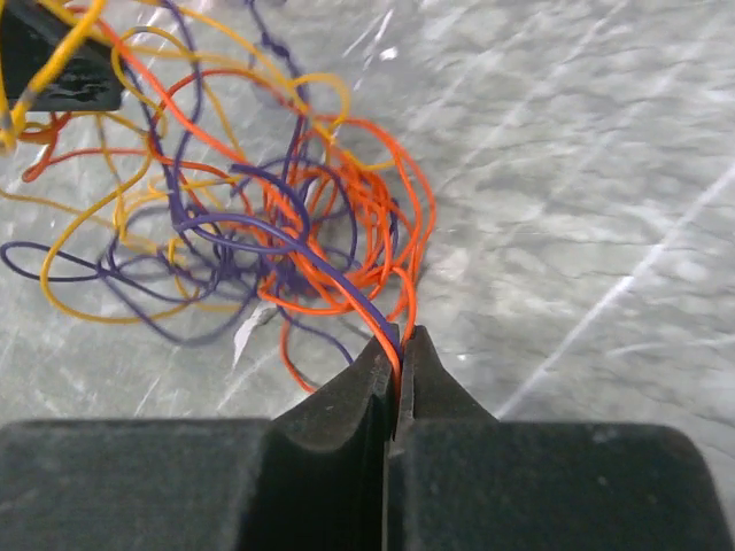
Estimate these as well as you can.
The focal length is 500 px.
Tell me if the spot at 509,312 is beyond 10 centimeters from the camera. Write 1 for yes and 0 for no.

1

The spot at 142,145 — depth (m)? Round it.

0.28 meters

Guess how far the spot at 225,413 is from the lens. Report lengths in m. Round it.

0.22 meters

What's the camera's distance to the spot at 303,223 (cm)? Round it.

21 centimeters

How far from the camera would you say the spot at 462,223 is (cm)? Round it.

19 centimeters

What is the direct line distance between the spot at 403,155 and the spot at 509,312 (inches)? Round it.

3 inches

